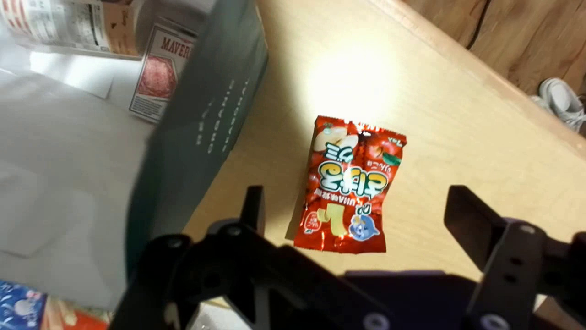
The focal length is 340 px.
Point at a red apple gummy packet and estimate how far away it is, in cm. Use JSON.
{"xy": [357, 149], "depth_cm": 35.7}
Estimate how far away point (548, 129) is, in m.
0.390
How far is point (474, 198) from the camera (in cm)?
14.1
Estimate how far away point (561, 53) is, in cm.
118.0
